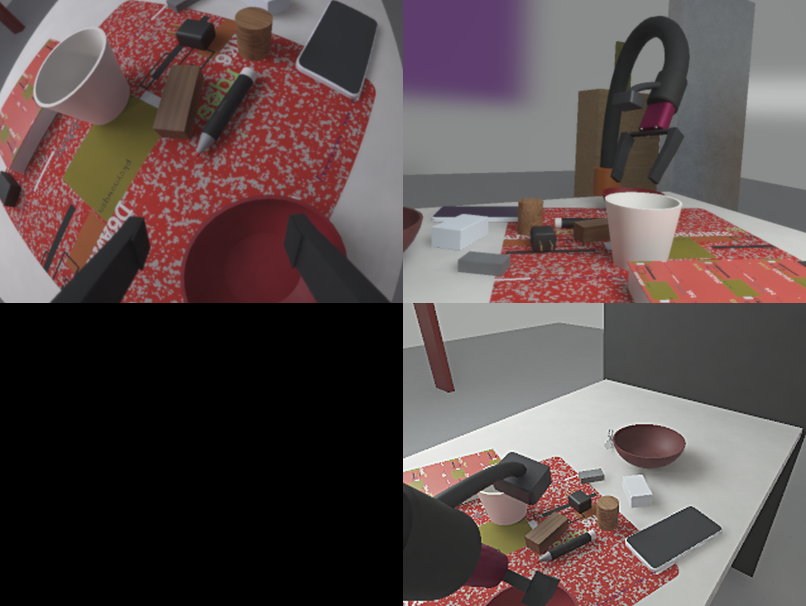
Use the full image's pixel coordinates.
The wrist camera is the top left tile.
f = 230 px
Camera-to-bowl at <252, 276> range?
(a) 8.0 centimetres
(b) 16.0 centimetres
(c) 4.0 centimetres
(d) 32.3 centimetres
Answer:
b
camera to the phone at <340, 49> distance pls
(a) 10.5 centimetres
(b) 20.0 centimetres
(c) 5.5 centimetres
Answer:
b
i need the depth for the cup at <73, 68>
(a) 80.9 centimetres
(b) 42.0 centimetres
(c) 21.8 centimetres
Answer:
c
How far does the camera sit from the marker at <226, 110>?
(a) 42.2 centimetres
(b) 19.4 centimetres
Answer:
b
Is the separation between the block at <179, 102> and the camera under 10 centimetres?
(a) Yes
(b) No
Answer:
b
